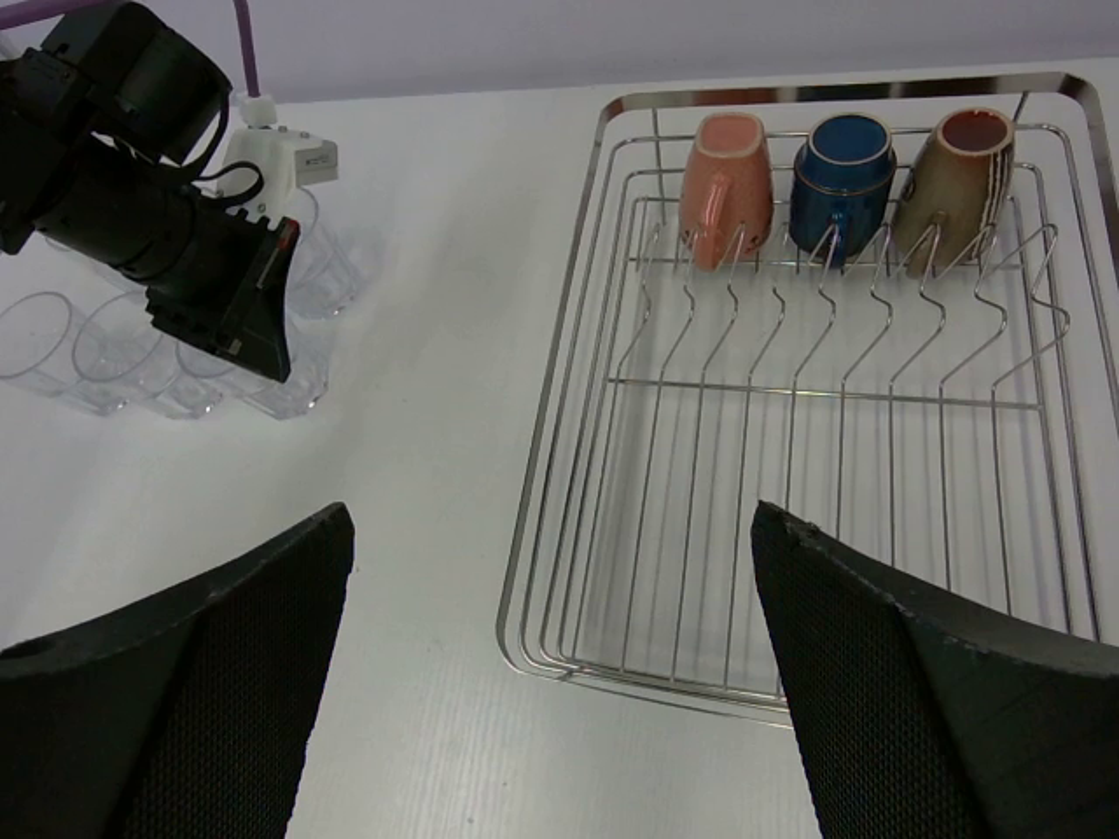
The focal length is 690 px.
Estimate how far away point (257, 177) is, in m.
0.41
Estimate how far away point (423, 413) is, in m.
0.54
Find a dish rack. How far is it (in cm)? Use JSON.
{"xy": [931, 418], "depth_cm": 45.4}
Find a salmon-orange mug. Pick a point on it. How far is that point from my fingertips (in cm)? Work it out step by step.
Where the fingertips would meet: at (547, 516), depth: about 14.9 cm
Salmon-orange mug: at (728, 175), depth: about 44.5 cm
Forward = object depth - fingertip depth = 44.5 - 14.9 = 29.6 cm
Right of the fingertips: about 11.4 cm
Down from the fingertips: about -18.1 cm
Total distance = sqrt(forward^2 + right^2 + down^2) = sqrt(29.6^2 + 11.4^2 + (-18.1)^2) = 36.5 cm
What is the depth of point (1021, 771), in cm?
6.2
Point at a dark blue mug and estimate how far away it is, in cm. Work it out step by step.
Location: (845, 166)
Edges: (821, 259), (858, 113)
Apparent span = sqrt((858 - 821)^2 + (259 - 113)^2) = 151 px
Real span: about 9.6 cm
Depth = focal length * real span / apparent span = 690 * 9.6 / 151 = 43.9 cm
